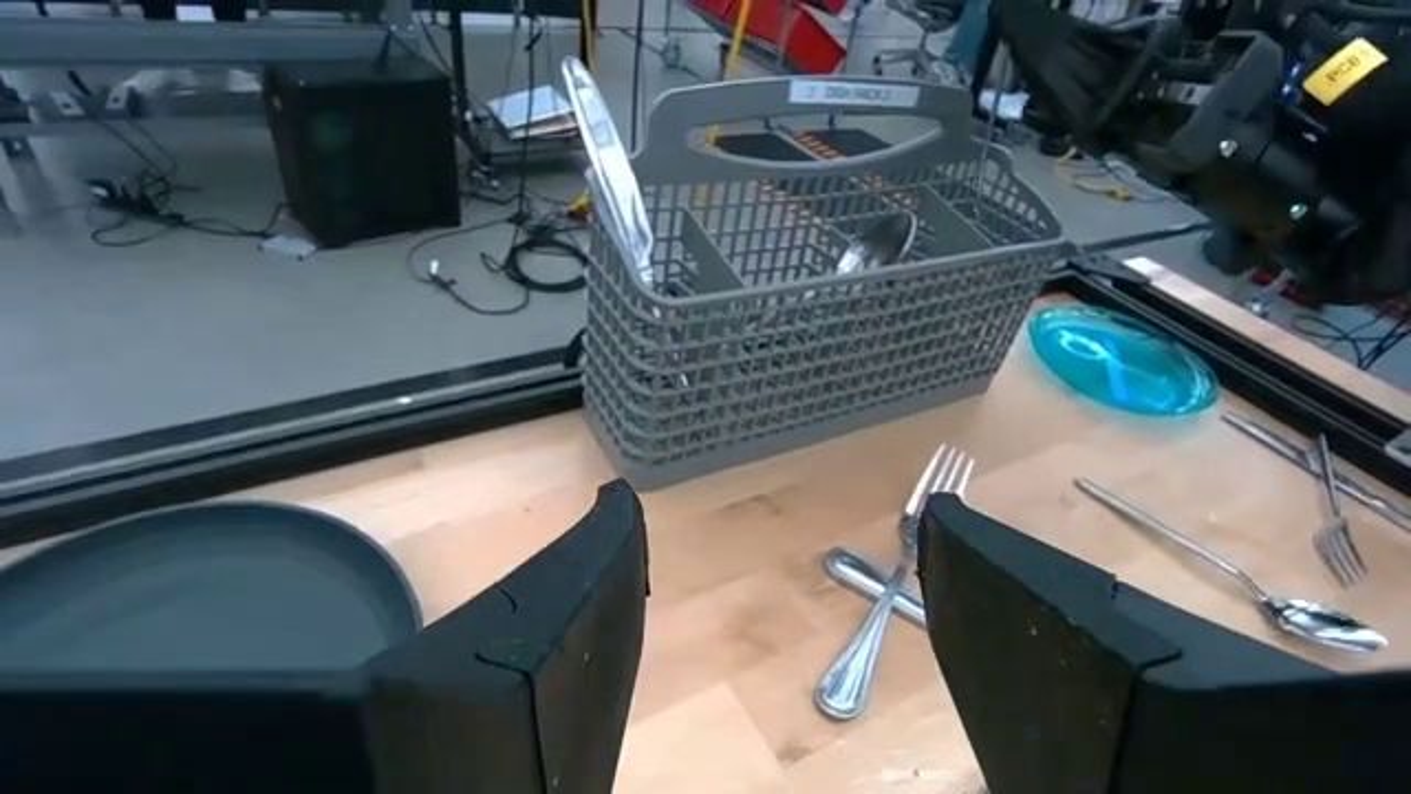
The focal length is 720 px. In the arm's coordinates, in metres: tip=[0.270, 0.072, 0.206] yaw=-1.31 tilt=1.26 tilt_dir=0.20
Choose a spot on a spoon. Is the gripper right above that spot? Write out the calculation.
Spoon: pixel (1306, 618)
Going straight down, the gripper lands: below the image
Gap right in the image ~ 0.357 m
Gap up in the image ~ 0.160 m
Image right, in the arm's axes = (cos(yaw), sin(yaw)) = (cos(-1.31), sin(-1.31)) = (0.258, -0.966)
Image up, in the arm's axes = (-sin(yaw), cos(yaw)) = (0.966, 0.258)
Move = gap right * image right + gap up * image up = 0.357 * (0.258, -0.966) + 0.160 * (0.966, 0.258) = (0.247, -0.304) m
New position = tip + move = (0.270, 0.072) + (0.247, -0.304) = (0.517, -0.232) m
Distance to move = sqrt(0.247**2 + (-0.304)**2) = 0.392 m
Lined up (within 0.02 m)? 0.392 >= 0.02, so no
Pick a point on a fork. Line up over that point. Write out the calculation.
Fork: pixel (845, 684)
Going straight down, the gripper lands: below the image
Gap right in the image ~ 0.090 m
Gap up in the image ~ 0.104 m
Image right, in the arm's axes = (cos(yaw), sin(yaw)) = (cos(-1.31), sin(-1.31)) = (0.258, -0.966)
Image up, in the arm's axes = (-sin(yaw), cos(yaw)) = (0.966, 0.258)
Move = gap right * image right + gap up * image up = 0.090 * (0.258, -0.966) + 0.104 * (0.966, 0.258) = (0.124, -0.060) m
New position = tip + move = (0.270, 0.072) + (0.124, -0.060) = (0.394, 0.012) m
Distance to move = sqrt(0.124**2 + (-0.060)**2) = 0.138 m
Already lined up (within 0.02 m)? 0.138 >= 0.02, so no
